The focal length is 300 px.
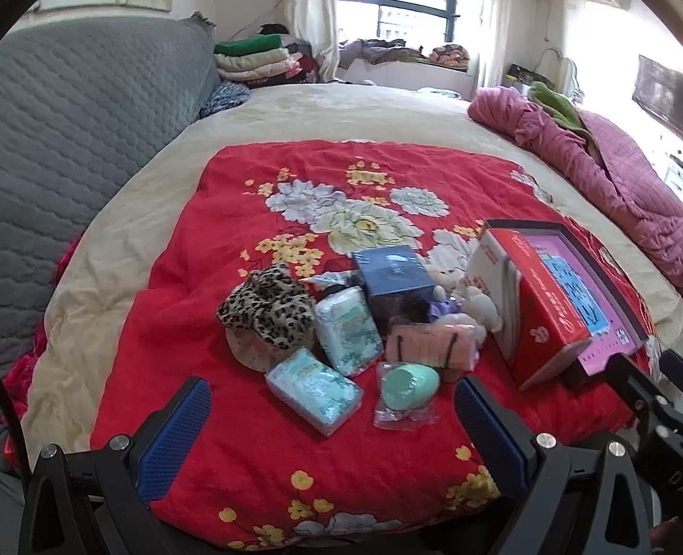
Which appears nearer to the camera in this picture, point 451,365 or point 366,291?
point 451,365

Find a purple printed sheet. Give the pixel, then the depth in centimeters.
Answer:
[555, 247], 46.5 centimeters

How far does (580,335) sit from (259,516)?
355 mm

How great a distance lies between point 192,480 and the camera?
190mm

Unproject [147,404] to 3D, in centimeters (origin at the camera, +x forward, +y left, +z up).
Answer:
(22.9, 19.6, -12.6)

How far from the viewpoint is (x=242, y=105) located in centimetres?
117.7

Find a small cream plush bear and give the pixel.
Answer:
[477, 301]

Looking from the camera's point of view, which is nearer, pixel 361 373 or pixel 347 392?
pixel 347 392

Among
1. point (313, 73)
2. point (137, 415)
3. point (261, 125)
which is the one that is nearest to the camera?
point (137, 415)

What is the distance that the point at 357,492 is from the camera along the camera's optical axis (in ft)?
0.676

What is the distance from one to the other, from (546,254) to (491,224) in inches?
5.07

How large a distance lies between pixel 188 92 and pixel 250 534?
4.795 feet

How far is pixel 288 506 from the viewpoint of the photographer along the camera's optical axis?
19.4 cm

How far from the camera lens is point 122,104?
21.99 inches

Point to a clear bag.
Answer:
[407, 385]

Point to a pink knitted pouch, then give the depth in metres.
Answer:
(429, 349), 0.272 metres

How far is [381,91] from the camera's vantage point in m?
1.433

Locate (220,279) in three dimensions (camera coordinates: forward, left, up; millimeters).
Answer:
(354, 155, -2)

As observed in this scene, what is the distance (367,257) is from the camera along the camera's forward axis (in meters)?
0.332

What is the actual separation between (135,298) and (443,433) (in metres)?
0.396

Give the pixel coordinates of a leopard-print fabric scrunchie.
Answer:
(266,308)

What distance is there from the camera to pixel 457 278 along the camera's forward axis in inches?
15.21

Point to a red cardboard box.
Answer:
[539, 312]
